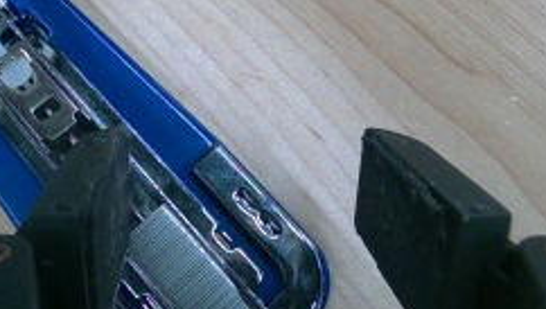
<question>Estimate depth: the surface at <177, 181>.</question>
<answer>I'd say 0.130 metres.</answer>
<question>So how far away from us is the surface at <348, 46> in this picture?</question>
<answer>0.152 metres or so.</answer>
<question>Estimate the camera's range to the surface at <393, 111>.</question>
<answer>Estimated at 0.148 metres.</answer>
